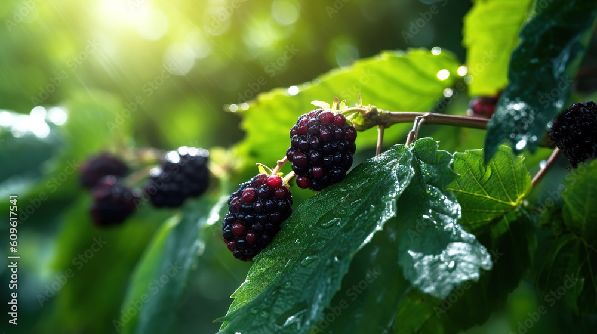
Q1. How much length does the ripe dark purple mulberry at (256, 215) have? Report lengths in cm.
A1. about 2.5 centimeters

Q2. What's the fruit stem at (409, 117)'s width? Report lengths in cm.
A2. about 0.3 centimeters

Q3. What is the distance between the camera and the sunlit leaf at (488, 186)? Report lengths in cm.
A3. about 15.6 centimeters

